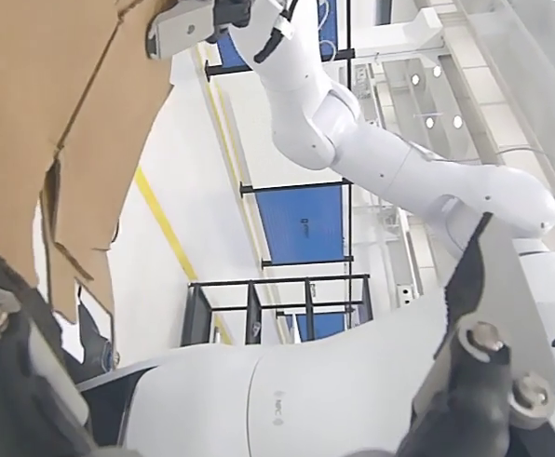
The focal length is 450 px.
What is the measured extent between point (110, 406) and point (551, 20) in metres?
5.362

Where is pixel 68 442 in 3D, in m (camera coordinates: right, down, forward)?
(-0.031, 0.032, 0.065)

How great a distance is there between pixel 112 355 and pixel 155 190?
1.399 m

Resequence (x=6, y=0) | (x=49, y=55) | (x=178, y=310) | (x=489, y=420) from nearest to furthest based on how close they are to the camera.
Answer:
(x=489, y=420) < (x=6, y=0) < (x=49, y=55) < (x=178, y=310)

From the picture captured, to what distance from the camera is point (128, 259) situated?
77.19 inches

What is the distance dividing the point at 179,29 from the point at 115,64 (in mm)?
58

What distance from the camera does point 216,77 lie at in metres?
3.635

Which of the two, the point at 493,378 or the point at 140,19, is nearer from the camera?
the point at 493,378

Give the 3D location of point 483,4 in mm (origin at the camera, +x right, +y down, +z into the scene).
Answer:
(2533, -2740, 5348)

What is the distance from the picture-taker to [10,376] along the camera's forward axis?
0.225 ft

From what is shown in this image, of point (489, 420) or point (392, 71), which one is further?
point (392, 71)

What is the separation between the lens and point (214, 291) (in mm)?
2943

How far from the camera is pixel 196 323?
106.37 inches

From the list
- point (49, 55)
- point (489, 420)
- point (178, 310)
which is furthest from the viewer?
point (178, 310)

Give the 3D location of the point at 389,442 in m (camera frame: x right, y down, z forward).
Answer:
(0.109, 0.209, 0.452)

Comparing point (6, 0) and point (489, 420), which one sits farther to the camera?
point (6, 0)

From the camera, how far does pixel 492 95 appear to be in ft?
16.962

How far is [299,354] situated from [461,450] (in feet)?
1.746

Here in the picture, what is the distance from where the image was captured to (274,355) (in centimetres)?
59.6

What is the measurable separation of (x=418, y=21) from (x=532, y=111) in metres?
1.814

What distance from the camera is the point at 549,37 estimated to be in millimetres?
4492

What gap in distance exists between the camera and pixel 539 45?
4643 millimetres

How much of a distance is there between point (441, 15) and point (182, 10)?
6.406 m
